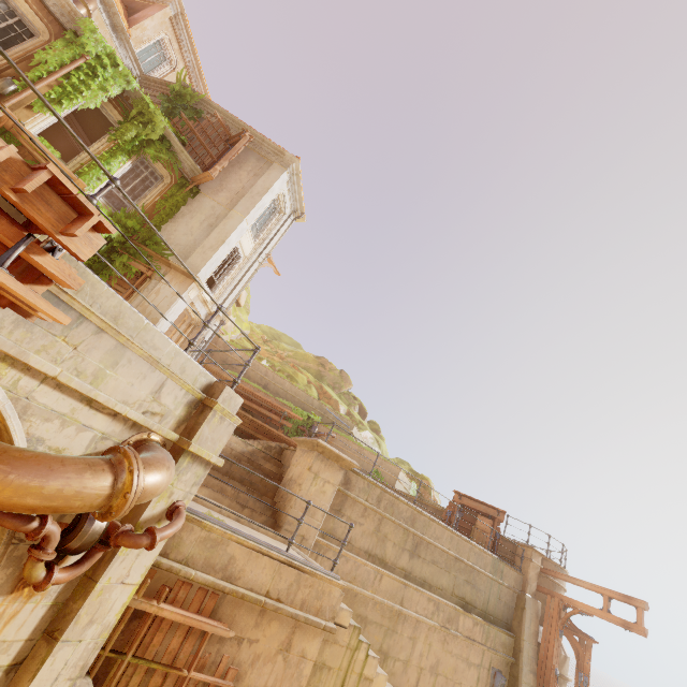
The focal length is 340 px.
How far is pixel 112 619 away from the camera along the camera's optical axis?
4402 millimetres

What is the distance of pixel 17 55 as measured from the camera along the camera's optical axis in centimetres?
1091

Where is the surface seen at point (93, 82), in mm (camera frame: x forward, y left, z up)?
(12062, 8764, 9179)

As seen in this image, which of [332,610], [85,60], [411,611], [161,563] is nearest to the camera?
[161,563]

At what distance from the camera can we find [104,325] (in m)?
3.85

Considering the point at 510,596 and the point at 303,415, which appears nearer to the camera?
the point at 510,596

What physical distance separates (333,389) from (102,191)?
1166 inches

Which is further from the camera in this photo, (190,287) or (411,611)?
(190,287)

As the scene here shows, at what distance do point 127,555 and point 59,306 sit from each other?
3.24 m

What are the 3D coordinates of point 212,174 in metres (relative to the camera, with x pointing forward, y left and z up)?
(14.61, 5.59, 7.19)

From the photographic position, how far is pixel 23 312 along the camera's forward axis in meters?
3.08

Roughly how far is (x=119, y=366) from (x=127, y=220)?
12300 millimetres

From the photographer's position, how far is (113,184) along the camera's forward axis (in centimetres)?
384

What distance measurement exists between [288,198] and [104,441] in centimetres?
1745

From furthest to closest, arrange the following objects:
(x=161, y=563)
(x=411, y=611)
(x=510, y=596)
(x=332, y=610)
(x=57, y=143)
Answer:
(x=57, y=143) → (x=510, y=596) → (x=411, y=611) → (x=332, y=610) → (x=161, y=563)

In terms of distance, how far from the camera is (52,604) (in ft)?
12.9

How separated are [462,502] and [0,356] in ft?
55.5

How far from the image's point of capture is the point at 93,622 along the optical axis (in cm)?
420

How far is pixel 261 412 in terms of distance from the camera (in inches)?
698

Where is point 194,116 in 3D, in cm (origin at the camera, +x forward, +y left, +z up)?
(1530, 662, 1012)

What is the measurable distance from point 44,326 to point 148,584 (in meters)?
3.98

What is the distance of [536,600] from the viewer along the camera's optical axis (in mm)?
13602

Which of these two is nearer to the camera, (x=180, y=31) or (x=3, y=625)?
(x=3, y=625)
